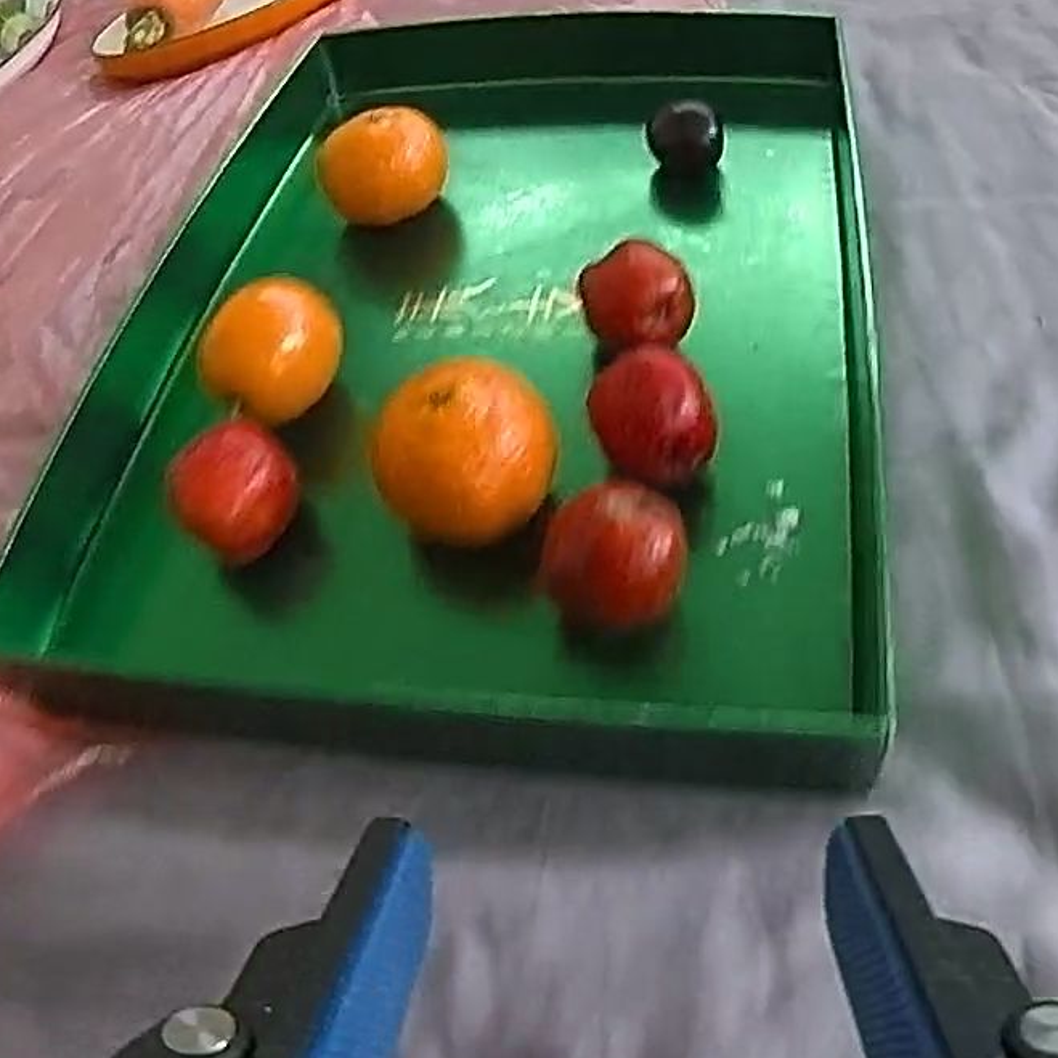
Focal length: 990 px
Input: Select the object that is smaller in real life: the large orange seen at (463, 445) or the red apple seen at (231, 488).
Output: red apple
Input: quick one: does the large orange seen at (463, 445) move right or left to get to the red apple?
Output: left
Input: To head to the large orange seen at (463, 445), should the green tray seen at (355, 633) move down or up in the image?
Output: up
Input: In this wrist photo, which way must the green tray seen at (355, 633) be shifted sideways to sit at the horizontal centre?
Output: right
